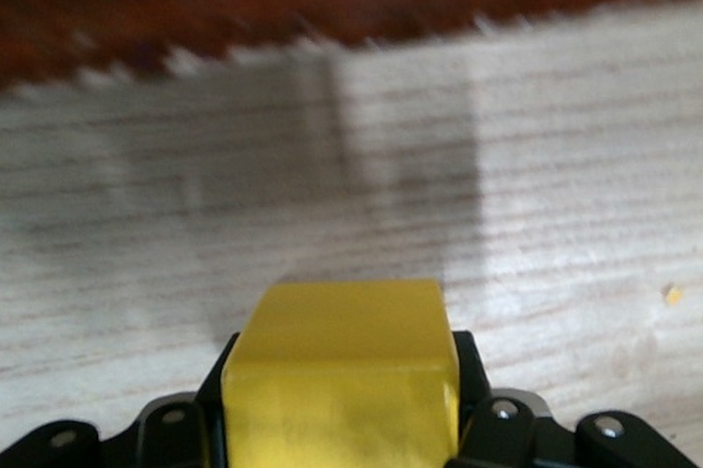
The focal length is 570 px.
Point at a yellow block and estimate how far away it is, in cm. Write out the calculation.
Location: (342, 370)
Edges: (223, 390), (458, 390)
Size in the image = 458 - 223 = 235 px
Real size ≈ 4.7 cm
Depth = focal length * real size / size in the image = 570 * 4.7 / 235 = 11.4 cm
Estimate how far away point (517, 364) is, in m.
0.173
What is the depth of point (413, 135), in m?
0.159
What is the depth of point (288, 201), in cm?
15.8
